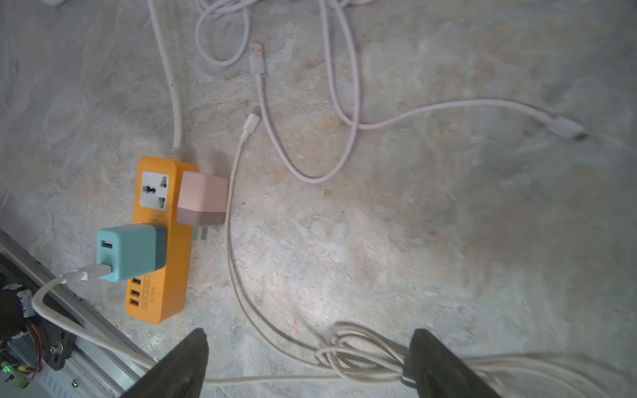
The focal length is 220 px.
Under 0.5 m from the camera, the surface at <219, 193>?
Yep
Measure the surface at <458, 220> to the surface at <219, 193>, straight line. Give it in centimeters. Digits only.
22.0
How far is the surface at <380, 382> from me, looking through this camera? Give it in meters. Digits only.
0.200
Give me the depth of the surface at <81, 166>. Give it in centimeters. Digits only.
30.4
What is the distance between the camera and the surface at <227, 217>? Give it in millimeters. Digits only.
240
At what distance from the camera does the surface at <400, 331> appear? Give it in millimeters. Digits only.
195
